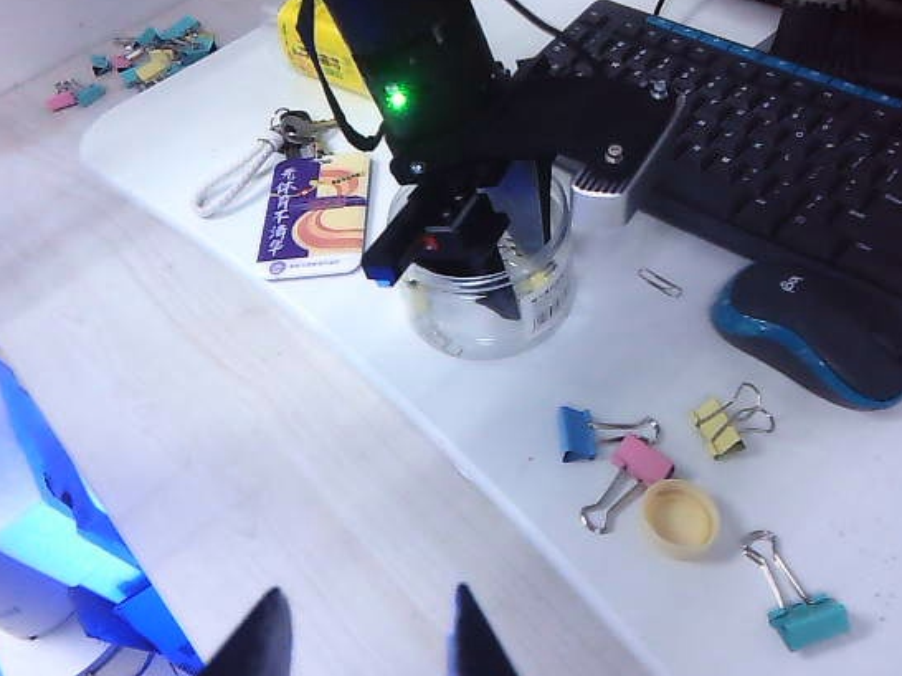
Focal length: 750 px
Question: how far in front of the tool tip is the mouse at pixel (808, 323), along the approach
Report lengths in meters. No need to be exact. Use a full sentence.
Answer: The approach-axis offset between the TCP and the mouse at pixel (808, 323) is 0.24 meters.

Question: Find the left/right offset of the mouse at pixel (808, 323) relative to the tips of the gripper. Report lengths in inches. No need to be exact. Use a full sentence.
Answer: To line the gripper up with the mouse at pixel (808, 323), it needs to move 7 inches to the right.

